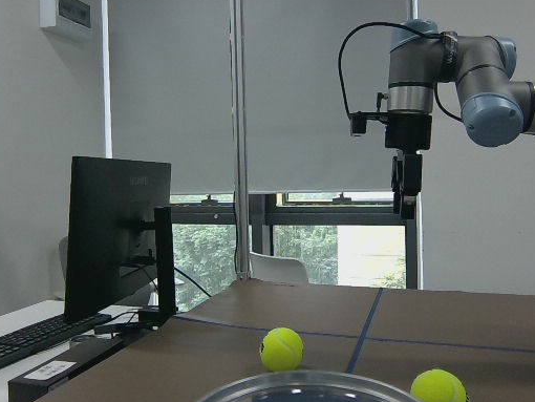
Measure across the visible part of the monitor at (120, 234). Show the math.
True span ~ 31.6 cm
Opposite edges: (120, 160), (120, 302)
Span in the image = 302 - 160 = 142 px
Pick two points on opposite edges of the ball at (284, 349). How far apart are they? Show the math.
True span ~ 6.4 cm
Opposite edges: (260, 349), (302, 349)
Span in the image = 302 - 260 = 42 px
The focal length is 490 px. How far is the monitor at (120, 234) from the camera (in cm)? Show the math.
Depth = focal length * true span / span in the image = 490 * 31.6 / 142 = 109.0 cm
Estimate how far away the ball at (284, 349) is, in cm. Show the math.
Depth = focal length * true span / span in the image = 490 * 6.4 / 42 = 74.7 cm
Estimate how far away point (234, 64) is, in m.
1.347
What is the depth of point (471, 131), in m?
0.681
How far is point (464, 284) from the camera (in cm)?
229.6
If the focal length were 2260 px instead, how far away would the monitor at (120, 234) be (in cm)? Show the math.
Depth = focal length * true span / span in the image = 2260 * 31.6 / 142 = 502.9 cm
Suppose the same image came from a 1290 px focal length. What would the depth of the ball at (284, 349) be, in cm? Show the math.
Depth = focal length * true span / span in the image = 1290 * 6.4 / 42 = 196.6 cm
